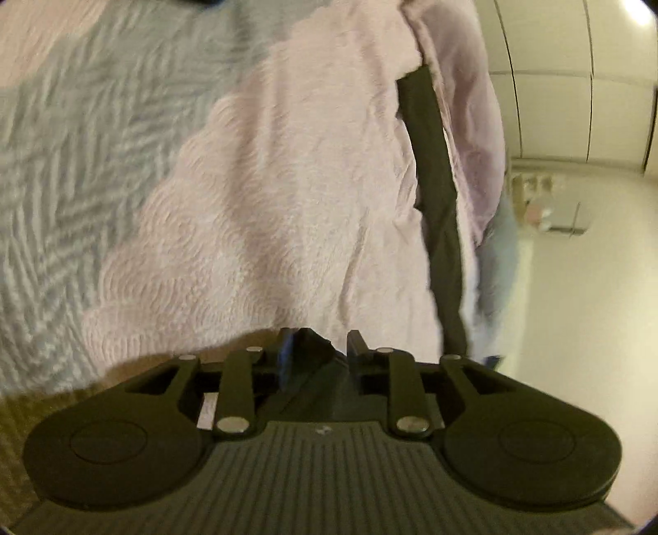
point (x=482, y=117) distance from lens (mm):
476
3D distance between point (x=229, y=370) and point (x=513, y=75) (mm):
2066
point (x=179, y=454) camera range (mm):
46
point (x=229, y=370) observed depth (mm):
85
point (x=513, y=75) camera depth (mm):
1326
closest to lens, point (x=551, y=68) or point (x=559, y=279):
point (x=551, y=68)
